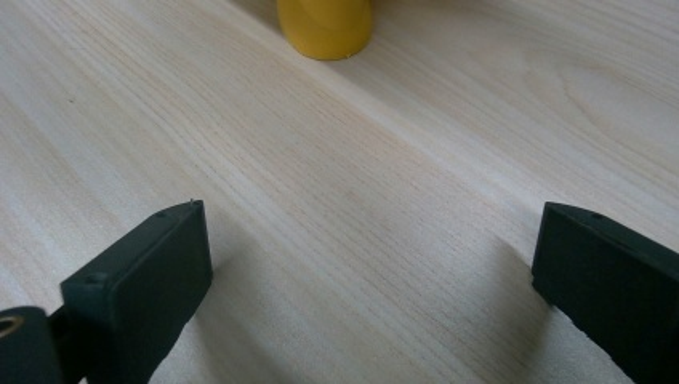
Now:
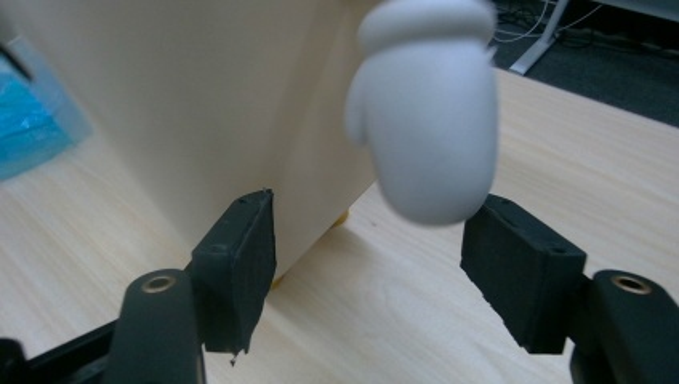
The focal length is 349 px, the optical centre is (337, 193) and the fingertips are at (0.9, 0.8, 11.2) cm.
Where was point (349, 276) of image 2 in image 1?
[492, 48]
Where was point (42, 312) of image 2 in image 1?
out of view
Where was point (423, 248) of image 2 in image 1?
[617, 17]
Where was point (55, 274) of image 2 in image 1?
out of view
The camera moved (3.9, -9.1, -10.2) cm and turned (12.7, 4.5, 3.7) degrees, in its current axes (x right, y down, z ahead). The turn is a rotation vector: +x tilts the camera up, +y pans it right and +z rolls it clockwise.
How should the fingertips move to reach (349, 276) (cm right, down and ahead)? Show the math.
In image 1: (492, 48)
Lens distortion: small
Without the rotation = (492, 48) rotated by (-12.7, -4.5, -3.7) degrees = (445, 127)
Shift in y = 127 - 276 = -149 px
Pixels from centre = 127 - 193 = -66 px
Depth = (focal length * move down - pixels from centre * move ahead) / shift = (349 * (-9.1) - (-66) * (-10.2)) / (-149) = (-3175.9 - 673.2) / (-149) = -3849.1 / (-149) = 25.8 cm
Right of the camera = (x - centre x) * depth / focal length = (349 - 337) * 25.8 / 349 = 0.9 cm
Down from the camera = (y - centre y) * depth / focal length = (276 - 193) * 25.8 / 349 = 6.1 cm
Offset = (right, down, depth) - fingertips = (0.9, 6.1, 25.8) - (0.9, 0.8, 11.2) = (0.0, 5.3, 14.6) cm
If I closed now, would that point be between the fingertips? no
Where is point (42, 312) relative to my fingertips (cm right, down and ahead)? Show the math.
In image 1: out of view, so can't triangulate
Depth by eye: about 23.5 cm
Right of the camera: about -20.1 cm
Down from the camera: about 8.2 cm
Offset = (right, down, depth) - fingertips = (-20.1, 8.2, 23.5) - (0.9, 0.8, 11.2) = (-21.0, 7.4, 12.3) cm
If I closed now, would that point be between the fingertips? no
